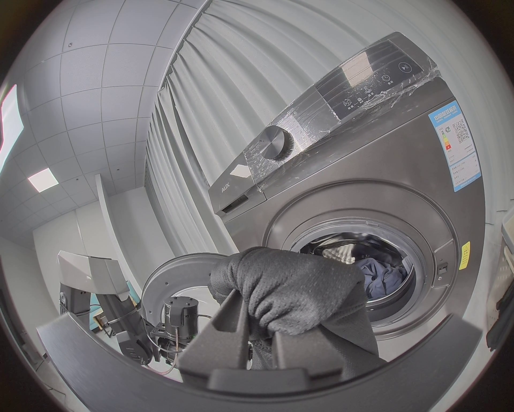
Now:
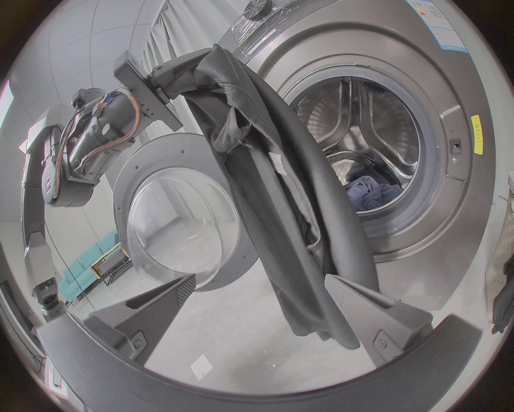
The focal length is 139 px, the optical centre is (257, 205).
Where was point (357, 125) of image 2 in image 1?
hidden
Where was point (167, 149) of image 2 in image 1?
[195, 271]
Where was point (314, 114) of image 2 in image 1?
hidden
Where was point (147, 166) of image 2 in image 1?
[176, 284]
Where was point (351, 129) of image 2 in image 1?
hidden
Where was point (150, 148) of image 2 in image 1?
[177, 269]
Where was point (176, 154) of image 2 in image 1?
[204, 276]
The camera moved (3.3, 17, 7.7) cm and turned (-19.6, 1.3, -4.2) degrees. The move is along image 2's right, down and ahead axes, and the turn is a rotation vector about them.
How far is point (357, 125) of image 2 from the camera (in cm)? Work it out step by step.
Match in image 1: hidden, so can't triangulate
Estimated depth ≈ 35.1 cm
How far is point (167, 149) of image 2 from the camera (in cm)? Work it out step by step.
Match in image 1: (195, 271)
Lens distortion: too large to triangulate
Estimated depth ≈ 27.3 cm
